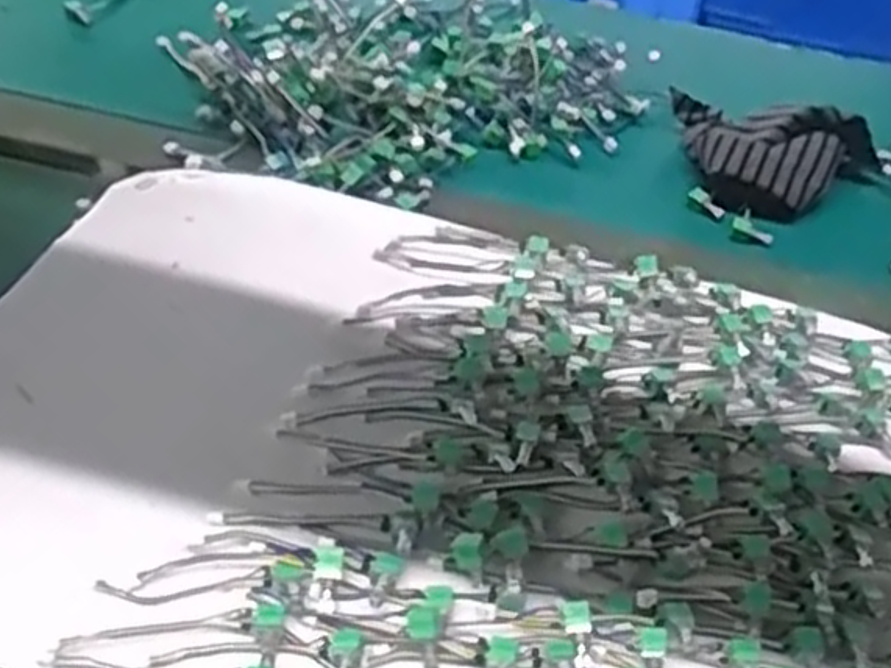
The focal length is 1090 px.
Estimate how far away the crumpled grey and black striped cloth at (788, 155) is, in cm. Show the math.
Edges: (684, 149), (880, 170)
Physical span: about 13.9 cm
Span in the image = sqrt((880 - 684)^2 + (170 - 149)^2) = 197 px
Depth = focal length * physical span / span in the image = 1090 * 13.9 / 197 = 76.9 cm
